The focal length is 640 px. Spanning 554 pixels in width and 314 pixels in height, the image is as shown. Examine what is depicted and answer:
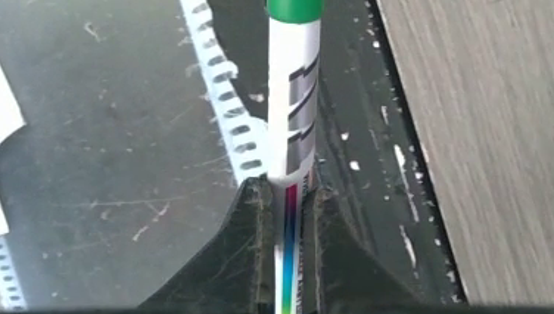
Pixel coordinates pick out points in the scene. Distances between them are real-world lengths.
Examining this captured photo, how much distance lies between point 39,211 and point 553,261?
0.441 m

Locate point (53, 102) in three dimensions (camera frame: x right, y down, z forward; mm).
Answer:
(-177, -44, 515)

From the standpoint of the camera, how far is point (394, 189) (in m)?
0.332

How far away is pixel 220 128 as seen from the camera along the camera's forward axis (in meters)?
0.402

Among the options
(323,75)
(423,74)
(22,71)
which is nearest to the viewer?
(423,74)

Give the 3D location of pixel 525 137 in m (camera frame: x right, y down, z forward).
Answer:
(0.111, -0.009, 0.280)

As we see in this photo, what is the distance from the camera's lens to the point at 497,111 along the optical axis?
0.284 metres

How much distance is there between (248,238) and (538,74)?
205mm

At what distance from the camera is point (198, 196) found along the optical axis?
430 mm

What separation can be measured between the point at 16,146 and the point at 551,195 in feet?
1.492

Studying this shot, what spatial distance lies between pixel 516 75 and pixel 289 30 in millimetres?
187

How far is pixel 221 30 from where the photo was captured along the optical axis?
37.8cm

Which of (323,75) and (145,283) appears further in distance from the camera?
(145,283)

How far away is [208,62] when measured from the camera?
1.288 ft

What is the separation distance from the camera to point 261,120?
0.376 meters

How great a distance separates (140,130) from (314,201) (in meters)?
0.340

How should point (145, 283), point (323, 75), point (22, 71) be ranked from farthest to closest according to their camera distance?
1. point (22, 71)
2. point (145, 283)
3. point (323, 75)

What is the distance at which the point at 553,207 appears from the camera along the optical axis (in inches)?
10.99

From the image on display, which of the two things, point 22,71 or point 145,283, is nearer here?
point 145,283

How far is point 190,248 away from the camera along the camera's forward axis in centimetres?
45.0

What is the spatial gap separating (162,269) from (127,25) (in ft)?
0.582

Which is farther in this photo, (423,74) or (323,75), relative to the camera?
(323,75)

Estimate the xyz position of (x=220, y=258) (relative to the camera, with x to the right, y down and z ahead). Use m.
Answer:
(-0.009, 0.016, 0.100)
